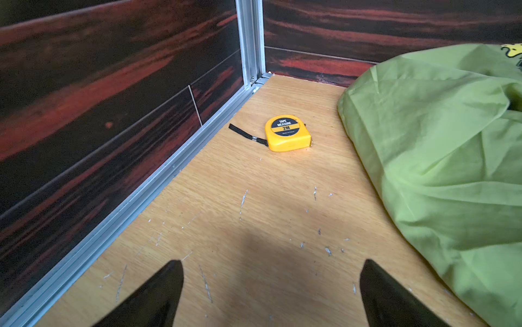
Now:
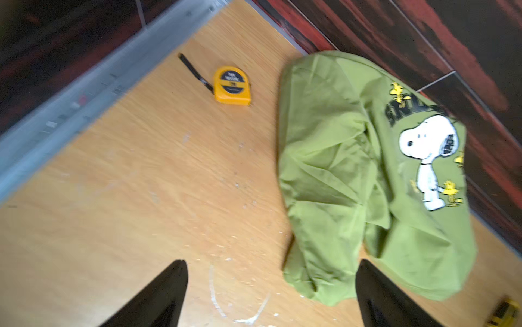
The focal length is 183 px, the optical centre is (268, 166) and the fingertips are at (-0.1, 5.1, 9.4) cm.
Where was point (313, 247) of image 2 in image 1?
out of view
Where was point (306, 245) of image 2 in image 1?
out of view
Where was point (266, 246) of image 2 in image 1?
out of view
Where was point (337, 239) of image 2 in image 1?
out of view
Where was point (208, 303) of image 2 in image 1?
out of view
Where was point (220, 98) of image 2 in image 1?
[276, 145]
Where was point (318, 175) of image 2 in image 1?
[472, 195]
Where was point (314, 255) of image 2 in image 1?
out of view
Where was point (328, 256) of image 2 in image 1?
out of view
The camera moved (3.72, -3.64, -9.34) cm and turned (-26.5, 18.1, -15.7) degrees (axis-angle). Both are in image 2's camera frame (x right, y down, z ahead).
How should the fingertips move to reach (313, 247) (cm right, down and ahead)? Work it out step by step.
Match in image 1: out of view, so can't triangulate
Estimated depth ≈ 26.1 cm
Right of the camera ≈ 6.4 cm
Down from the camera ≈ 10.7 cm
From the fingertips = (right, down, depth) - fingertips = (6.4, 10.7, 26.1) - (-0.1, 5.1, 9.4) = (6.5, 5.6, 16.7) cm
Between the fingers? no
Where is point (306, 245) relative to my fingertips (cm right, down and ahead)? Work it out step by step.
Match in image 1: out of view, so can't triangulate
Estimated depth ≈ 26.2 cm
Right of the camera ≈ 5.3 cm
Down from the camera ≈ 10.4 cm
From the fingertips = (right, down, depth) - fingertips = (5.3, 10.4, 26.2) - (-0.1, 5.1, 9.4) = (5.4, 5.3, 16.8) cm
Between the fingers? no
